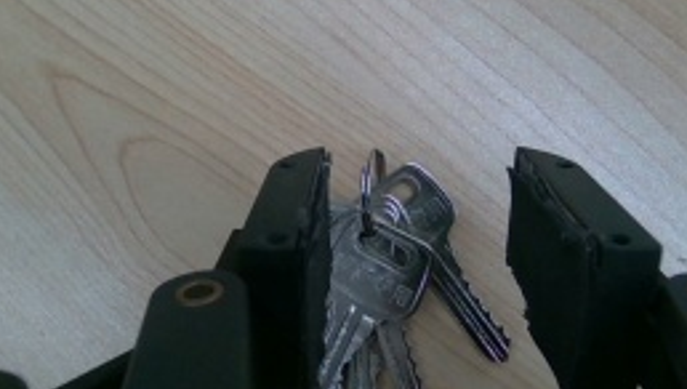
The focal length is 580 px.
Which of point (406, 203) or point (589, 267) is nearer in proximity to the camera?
point (589, 267)

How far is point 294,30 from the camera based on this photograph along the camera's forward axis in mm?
150

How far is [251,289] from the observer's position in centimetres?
7.5

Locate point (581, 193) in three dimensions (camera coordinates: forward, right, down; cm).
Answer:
(8.4, 3.5, 0.0)

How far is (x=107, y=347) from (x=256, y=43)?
87 millimetres

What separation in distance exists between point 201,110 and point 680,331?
12.2 centimetres

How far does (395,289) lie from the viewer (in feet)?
0.45

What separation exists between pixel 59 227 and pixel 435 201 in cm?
9.8

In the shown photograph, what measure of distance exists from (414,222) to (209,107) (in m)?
0.06

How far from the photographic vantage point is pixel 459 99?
14.5 centimetres

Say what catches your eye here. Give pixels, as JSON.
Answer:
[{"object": "ring", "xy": [374, 169]}]

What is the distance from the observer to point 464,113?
0.14 metres

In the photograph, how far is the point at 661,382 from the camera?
6.9 centimetres

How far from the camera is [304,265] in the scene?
0.252ft

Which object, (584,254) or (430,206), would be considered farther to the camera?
(430,206)

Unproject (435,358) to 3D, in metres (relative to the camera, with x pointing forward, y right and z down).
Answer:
(0.143, 0.023, 0.040)

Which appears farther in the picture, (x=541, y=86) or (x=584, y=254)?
(x=541, y=86)

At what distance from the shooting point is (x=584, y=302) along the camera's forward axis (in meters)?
0.07
